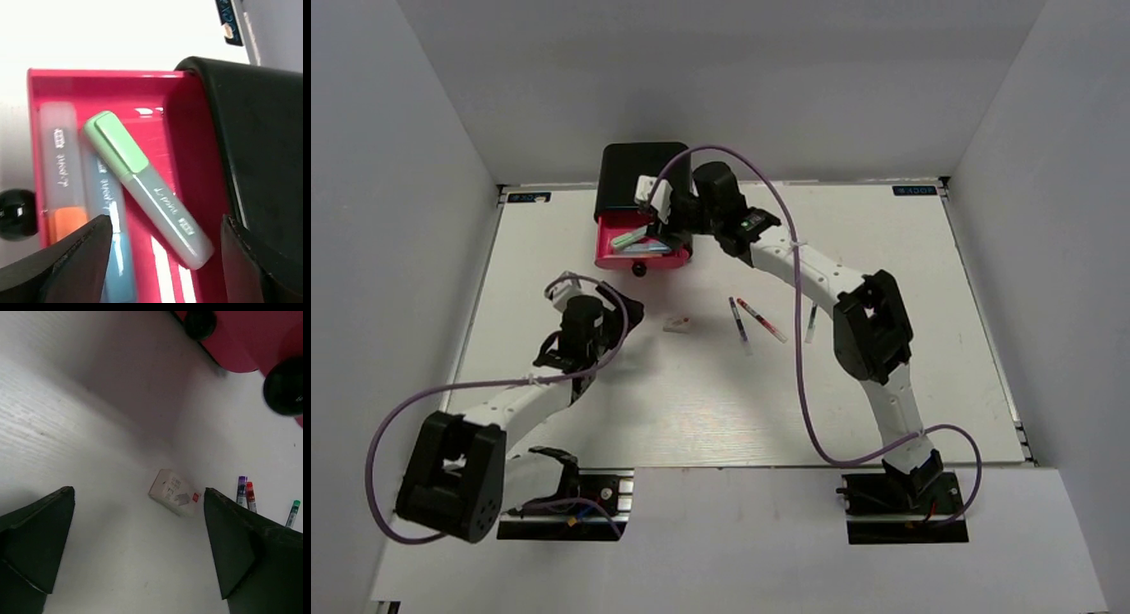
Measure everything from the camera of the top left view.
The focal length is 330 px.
> Quick sanity check: is the green marker @ 150,190 closer than 4 centimetres to the end effector tips? (Y/N)
N
> What's the approach distance from the fingertips to the drawer @ 187,140?
Approximately 8.9 centimetres
> Report the distance the orange marker @ 62,174 lies ahead of the fingertips along the gripper's heading.
Approximately 3.8 centimetres
> How should I move, left or right, to get my gripper in line with the drawer @ 187,140?
Right
> Which way to the orange marker @ 62,174 from the tool tip, left or right?
Left
